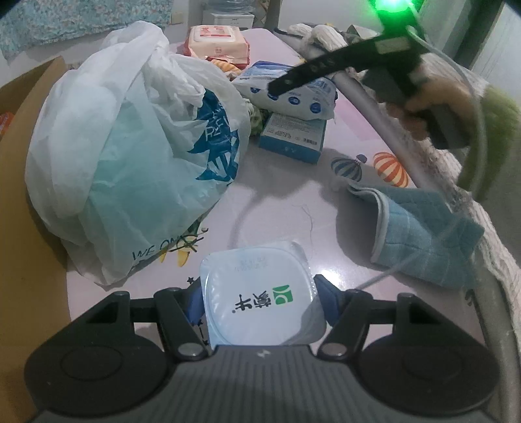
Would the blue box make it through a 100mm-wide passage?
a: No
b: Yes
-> b
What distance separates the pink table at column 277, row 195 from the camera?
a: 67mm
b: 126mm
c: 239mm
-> c
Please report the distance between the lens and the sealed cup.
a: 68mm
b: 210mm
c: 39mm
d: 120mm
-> d
